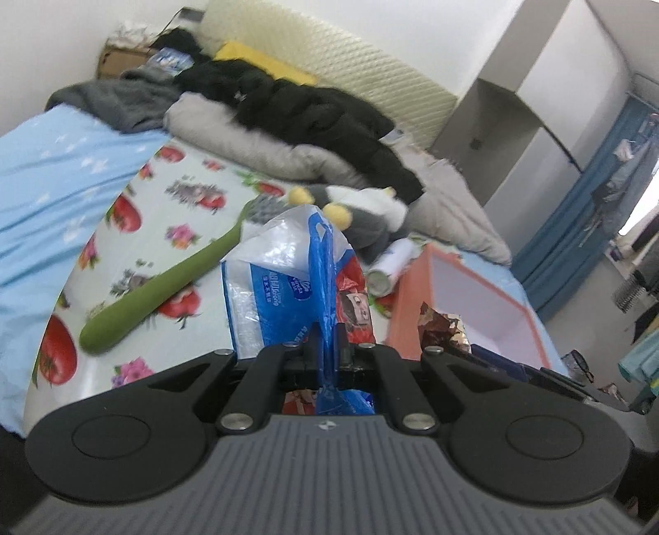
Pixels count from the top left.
What is the depth value of pixel (246, 480)?
0.04 metres
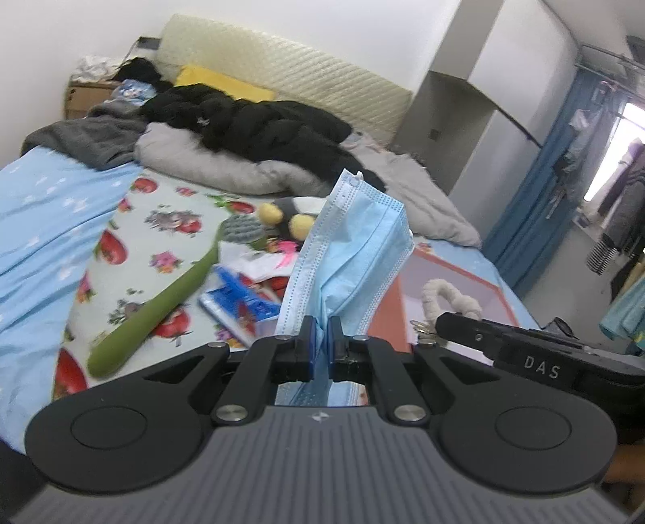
What is the depth value of pixel (467, 277)?
0.65 metres
